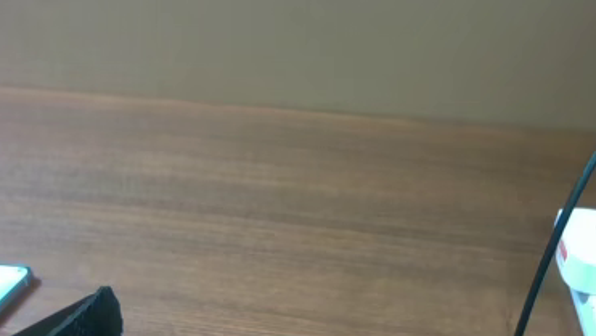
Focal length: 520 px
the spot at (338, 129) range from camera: 24 inches
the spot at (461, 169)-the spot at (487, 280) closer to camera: the spot at (487, 280)
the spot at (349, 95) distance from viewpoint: 25 inches
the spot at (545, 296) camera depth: 14 inches
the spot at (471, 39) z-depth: 22 inches
